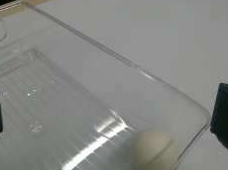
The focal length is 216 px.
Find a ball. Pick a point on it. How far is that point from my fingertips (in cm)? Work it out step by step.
Where the fingertips would meet: pixel (105, 90), depth ≈ 11.4 cm
Ball: pixel (154, 151), depth ≈ 16.9 cm
Forward = object depth - fingertip depth = 16.9 - 11.4 = 5.5 cm
Right of the fingertips ≈ 4.3 cm
Down from the fingertips ≈ 5.2 cm
Straight-line distance = sqrt(forward^2 + right^2 + down^2) = sqrt(5.5^2 + 4.3^2 + 5.2^2) = 8.7 cm
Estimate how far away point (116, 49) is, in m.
0.34
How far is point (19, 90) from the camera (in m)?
0.28
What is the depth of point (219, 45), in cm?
34.5
